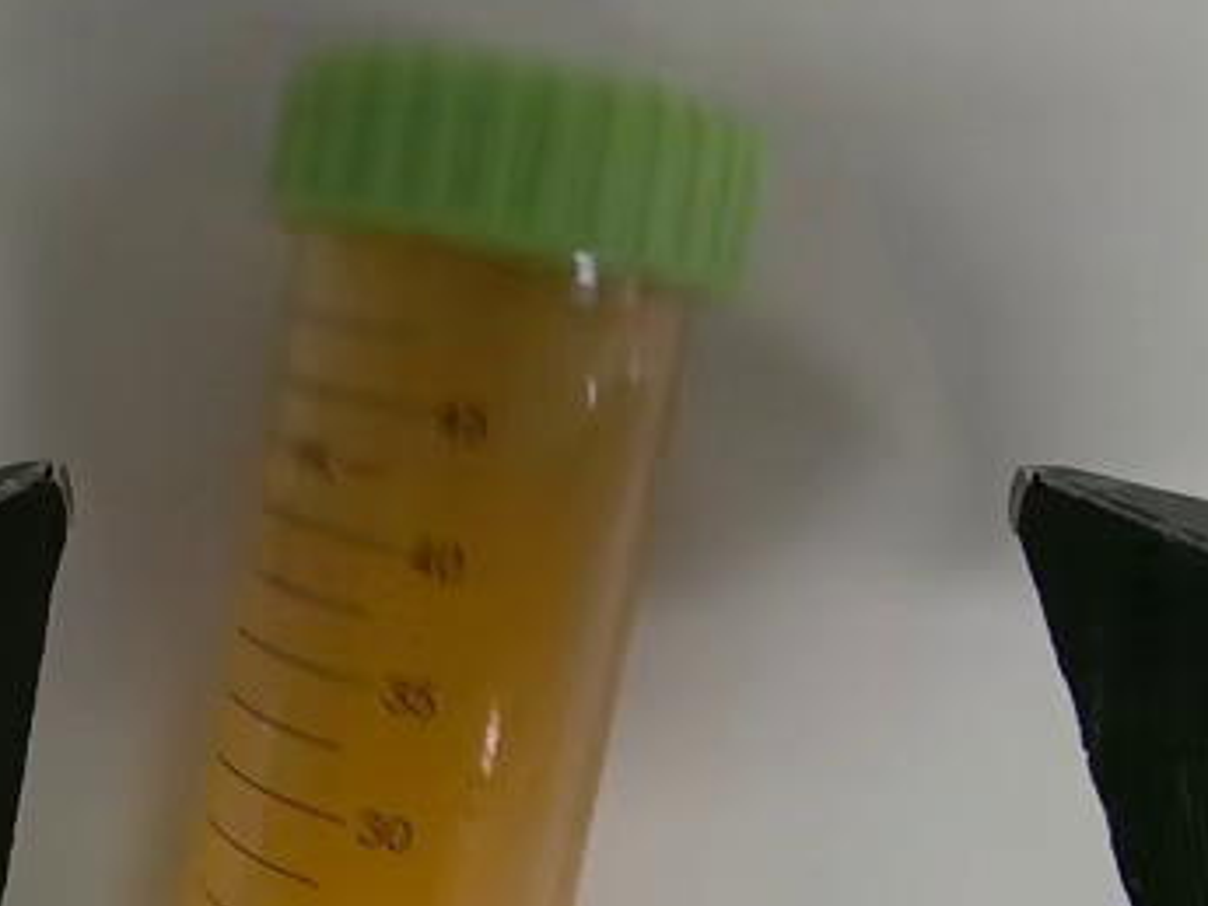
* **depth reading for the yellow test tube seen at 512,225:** 10 centimetres
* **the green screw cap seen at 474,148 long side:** 4 centimetres
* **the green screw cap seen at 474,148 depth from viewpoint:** 9 centimetres
